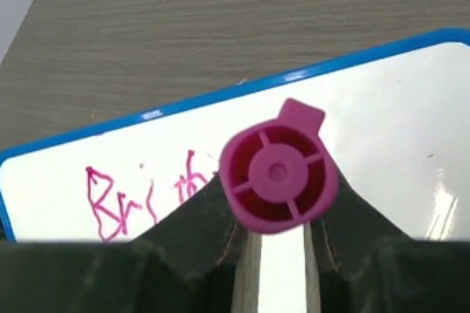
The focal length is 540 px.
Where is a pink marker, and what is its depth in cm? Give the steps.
Position in the image: (278, 170)
Endpoints: (264, 123), (298, 224)
Size in pixels = sqrt((298 - 264)^2 + (224 - 123)^2) = 107 px
True size: about 1.6 cm
Distance = focal length * true size / size in pixels = 540 * 1.6 / 107 = 8.1 cm
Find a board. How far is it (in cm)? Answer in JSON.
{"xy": [421, 133], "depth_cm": 23.6}
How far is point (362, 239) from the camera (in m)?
0.081
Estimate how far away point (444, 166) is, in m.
0.234
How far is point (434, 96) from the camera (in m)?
0.232
